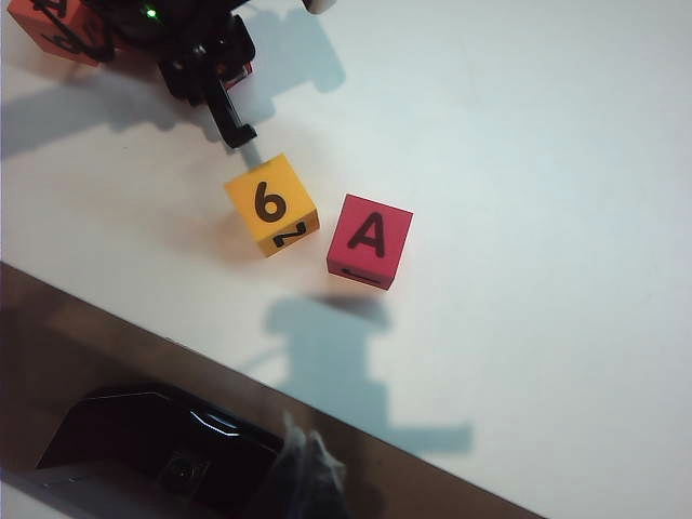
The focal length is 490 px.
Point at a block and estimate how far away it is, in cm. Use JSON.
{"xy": [369, 240], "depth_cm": 34.7}
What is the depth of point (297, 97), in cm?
42.7
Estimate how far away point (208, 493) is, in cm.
94.2
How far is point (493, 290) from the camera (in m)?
0.394
